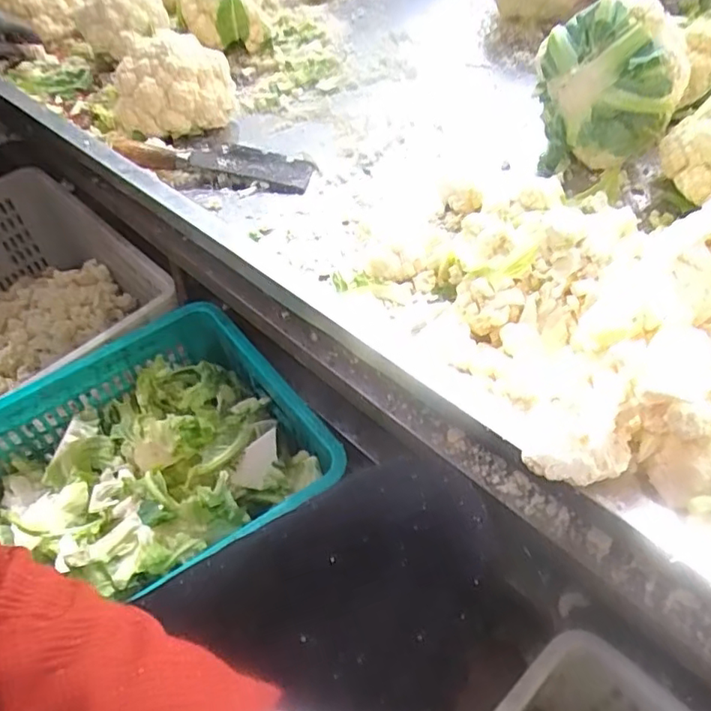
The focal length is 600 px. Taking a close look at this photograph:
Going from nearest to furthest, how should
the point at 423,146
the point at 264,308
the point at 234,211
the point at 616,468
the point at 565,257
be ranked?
the point at 616,468
the point at 565,257
the point at 264,308
the point at 234,211
the point at 423,146

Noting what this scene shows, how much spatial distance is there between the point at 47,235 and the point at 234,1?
1.792 ft

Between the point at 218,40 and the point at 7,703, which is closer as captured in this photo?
the point at 7,703

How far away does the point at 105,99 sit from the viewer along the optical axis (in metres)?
0.979

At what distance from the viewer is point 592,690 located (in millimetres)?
574

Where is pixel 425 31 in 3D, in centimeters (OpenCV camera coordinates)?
(12.8, -60.0, 113.5)

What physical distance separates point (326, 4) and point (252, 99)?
44.3 cm

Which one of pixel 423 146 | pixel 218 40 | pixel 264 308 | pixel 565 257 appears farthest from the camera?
pixel 218 40

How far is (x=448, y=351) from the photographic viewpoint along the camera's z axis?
571 millimetres

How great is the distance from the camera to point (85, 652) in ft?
0.936

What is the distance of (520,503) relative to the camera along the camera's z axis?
0.491 meters

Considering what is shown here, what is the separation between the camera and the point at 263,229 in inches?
30.55

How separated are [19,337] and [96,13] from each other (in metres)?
0.564

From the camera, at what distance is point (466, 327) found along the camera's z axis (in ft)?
1.895

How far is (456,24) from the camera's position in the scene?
1140mm

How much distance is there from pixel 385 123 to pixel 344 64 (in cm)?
23.0

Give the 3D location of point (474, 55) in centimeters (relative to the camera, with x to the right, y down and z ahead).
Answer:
(20.8, -52.9, 108.2)

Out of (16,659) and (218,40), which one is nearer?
(16,659)

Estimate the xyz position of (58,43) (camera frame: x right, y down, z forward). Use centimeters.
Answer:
(-57.7, -60.4, 115.8)

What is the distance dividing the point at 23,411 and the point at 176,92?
0.510 m

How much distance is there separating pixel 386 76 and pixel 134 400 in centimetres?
71.1

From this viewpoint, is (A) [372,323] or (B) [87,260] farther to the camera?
(B) [87,260]

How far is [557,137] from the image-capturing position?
0.832 m
